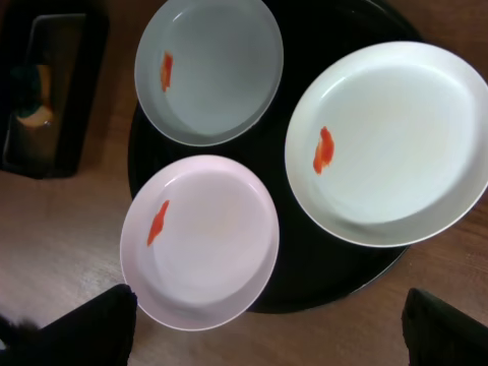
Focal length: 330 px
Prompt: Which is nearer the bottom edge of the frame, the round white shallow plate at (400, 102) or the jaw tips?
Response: The jaw tips

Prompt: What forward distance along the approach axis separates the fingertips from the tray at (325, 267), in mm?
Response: Approximately 197 mm

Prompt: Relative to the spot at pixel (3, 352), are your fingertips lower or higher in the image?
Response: Higher

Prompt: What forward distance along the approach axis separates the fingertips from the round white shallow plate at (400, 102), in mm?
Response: Approximately 250 mm

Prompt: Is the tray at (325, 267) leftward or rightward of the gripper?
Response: Right

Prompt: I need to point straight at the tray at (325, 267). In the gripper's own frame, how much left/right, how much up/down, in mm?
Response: Right: 58 mm, down: 148 mm

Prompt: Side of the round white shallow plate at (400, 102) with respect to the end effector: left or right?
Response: Right

